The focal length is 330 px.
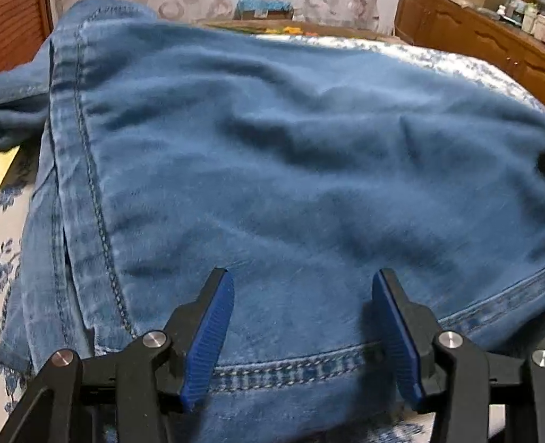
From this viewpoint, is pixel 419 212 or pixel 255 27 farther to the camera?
pixel 255 27

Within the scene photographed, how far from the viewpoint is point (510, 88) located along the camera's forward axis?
394 mm

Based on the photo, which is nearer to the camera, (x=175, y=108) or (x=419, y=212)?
(x=419, y=212)

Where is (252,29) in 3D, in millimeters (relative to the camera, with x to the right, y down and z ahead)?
(-100, -793, 1202)

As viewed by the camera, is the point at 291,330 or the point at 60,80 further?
the point at 60,80

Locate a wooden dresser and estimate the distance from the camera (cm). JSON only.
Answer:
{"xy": [496, 48], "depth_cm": 117.0}

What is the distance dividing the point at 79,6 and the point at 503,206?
484 millimetres

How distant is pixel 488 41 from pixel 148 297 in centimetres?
182.6

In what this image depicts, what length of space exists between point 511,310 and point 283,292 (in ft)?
0.300

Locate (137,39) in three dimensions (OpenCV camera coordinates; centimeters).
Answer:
(-8.6, -10.9, 16.8)

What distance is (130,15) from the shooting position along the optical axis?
31.0 centimetres

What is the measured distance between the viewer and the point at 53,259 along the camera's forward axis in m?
0.107

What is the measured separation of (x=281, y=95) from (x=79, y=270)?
0.139 meters

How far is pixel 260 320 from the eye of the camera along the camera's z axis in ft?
0.363

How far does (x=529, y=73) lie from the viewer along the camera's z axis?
1029mm

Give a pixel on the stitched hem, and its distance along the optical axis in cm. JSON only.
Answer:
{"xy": [289, 364], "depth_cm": 10.0}

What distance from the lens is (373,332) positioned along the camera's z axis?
105 mm

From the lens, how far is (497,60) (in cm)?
119.2

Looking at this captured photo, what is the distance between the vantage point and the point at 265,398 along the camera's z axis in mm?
95
